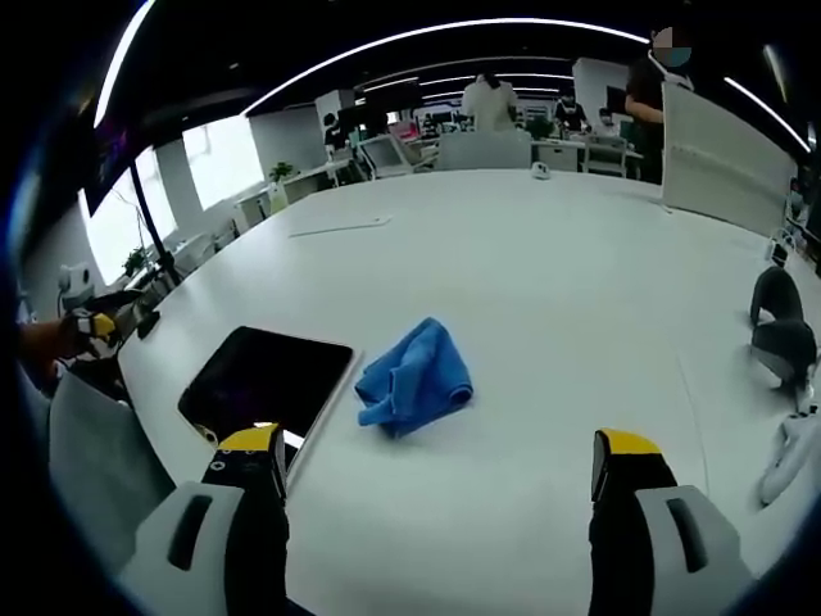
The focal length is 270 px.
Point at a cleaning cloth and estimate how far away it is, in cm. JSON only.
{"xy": [413, 376], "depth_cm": 17.6}
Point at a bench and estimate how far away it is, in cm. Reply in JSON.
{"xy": [565, 284], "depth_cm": 28.6}
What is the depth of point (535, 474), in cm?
13.8
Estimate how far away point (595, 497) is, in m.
0.067
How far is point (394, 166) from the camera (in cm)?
192.8
